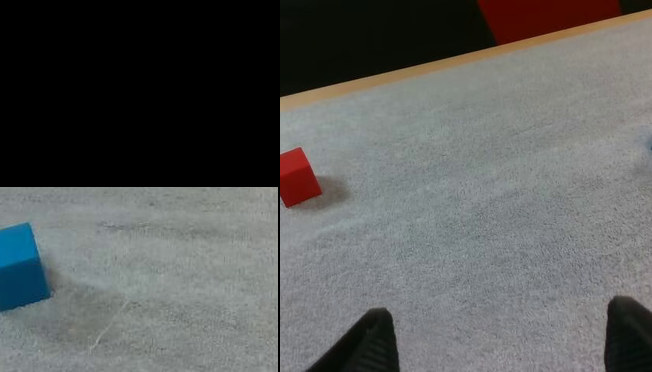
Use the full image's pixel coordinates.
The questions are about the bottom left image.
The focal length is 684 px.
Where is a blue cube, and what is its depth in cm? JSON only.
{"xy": [13, 267], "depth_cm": 46.1}
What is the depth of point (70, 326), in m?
0.46
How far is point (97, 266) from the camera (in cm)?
50.6
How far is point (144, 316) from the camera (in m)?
0.46
